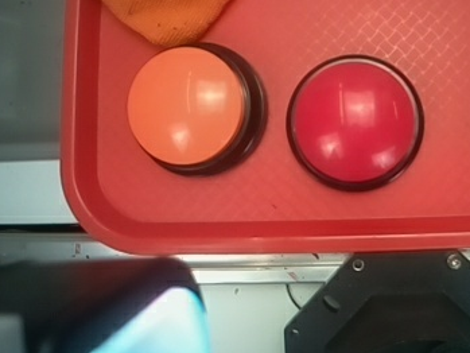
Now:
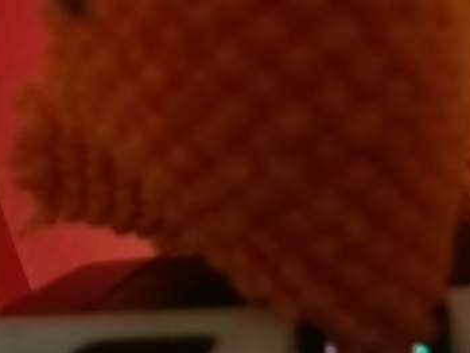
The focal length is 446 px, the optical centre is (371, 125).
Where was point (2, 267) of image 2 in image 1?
[91, 32]
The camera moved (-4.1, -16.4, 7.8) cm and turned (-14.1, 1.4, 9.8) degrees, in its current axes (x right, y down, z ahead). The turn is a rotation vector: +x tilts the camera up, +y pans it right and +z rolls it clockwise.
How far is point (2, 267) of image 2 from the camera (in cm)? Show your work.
In image 1: (91, 32)
Lens distortion: too large to triangulate
Depth: about 19.0 cm
